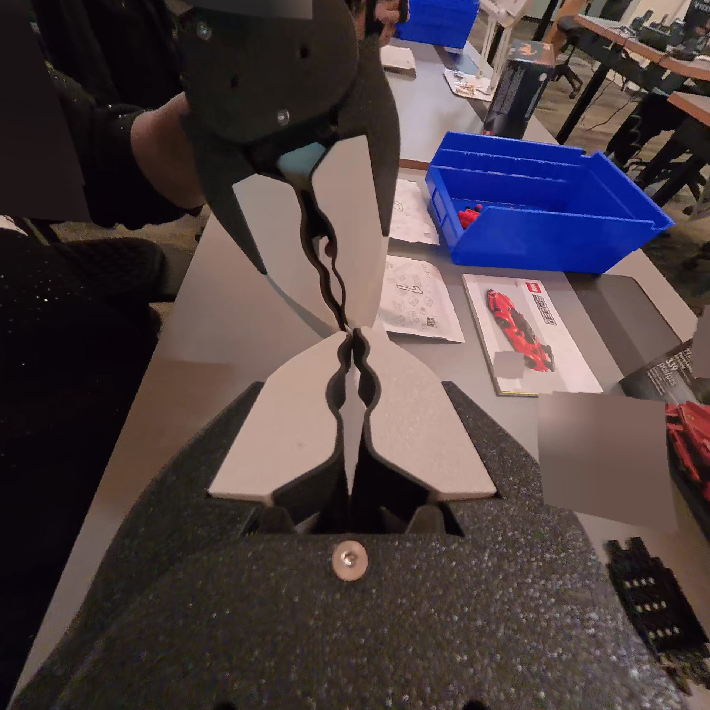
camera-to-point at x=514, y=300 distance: 16.9 inches
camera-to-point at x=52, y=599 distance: 8.1 inches
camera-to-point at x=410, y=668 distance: 1.5 inches
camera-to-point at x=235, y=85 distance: 4.8 inches
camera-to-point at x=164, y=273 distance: 16.5 inches
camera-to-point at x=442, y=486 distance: 2.6 inches
